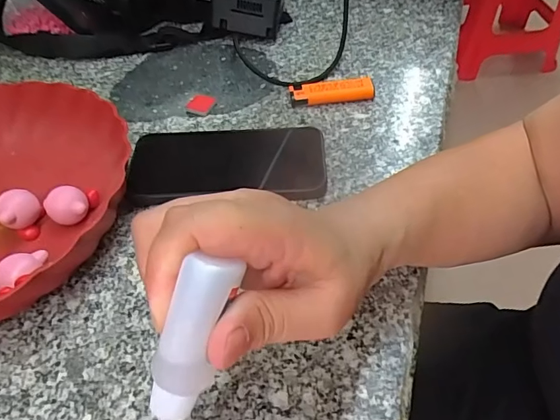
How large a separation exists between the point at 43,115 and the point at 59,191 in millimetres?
107

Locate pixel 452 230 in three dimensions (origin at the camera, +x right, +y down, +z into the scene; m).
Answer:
(0.102, 0.012, 0.261)

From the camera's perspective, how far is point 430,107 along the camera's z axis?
1.344ft

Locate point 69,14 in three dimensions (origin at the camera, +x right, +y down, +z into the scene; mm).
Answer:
(-239, -222, 496)

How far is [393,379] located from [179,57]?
1.339ft

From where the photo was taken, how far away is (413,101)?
0.42 m

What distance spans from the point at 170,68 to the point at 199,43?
0.06 metres

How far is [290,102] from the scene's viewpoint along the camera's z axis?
1.405ft

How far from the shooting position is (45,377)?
0.865ft

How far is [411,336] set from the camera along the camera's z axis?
0.27 metres

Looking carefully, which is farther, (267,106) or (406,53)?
(406,53)

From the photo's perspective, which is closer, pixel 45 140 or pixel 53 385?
pixel 53 385

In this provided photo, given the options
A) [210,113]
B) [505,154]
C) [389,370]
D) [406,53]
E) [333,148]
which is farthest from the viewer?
[406,53]

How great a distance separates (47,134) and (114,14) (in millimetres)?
221

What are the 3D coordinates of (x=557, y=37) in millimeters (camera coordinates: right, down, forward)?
(1035, -645, 1642)

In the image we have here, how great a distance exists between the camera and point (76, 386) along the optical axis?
25.9 cm

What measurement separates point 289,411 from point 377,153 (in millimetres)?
221

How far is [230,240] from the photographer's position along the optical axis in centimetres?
15.5

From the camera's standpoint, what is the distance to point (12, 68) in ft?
1.67

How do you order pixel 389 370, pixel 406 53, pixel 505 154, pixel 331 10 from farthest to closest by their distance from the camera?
1. pixel 331 10
2. pixel 406 53
3. pixel 505 154
4. pixel 389 370

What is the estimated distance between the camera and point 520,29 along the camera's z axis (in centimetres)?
173.0

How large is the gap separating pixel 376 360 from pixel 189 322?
15.1 centimetres

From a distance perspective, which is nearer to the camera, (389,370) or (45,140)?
(389,370)
